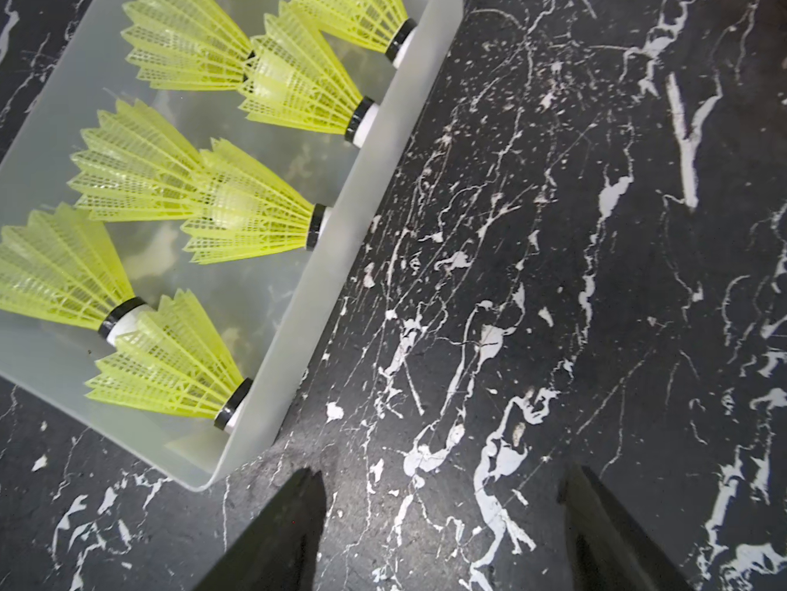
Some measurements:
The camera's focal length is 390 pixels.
Operator: Determine the lateral and vertical displacement of the end effector required to align it with the neon yellow-green plastic shuttlecock at (189, 52) in the gripper's own frame. Use a full sentence.
Robot: Depth aside, aligning with the neon yellow-green plastic shuttlecock at (189, 52) needs a move of 142 mm to the left and 88 mm up.
Operator: What is the lateral distance, with direction, from the gripper tips to the storage box at (267, 298)? Use a full sentence.
Robot: I need to move sideways to line up with the storage box at (267, 298), and the move is 109 mm to the left.
Operator: How far to go forward till I'm level with the neon yellow-green plastic shuttlecock at (189, 52)? Use a full sentence.
Robot: The approach-axis offset between the TCP and the neon yellow-green plastic shuttlecock at (189, 52) is 177 mm.
Operator: Robot self-check: advance 310 mm in gripper direction; still short of the storage box at (267, 298)?
Robot: Nope
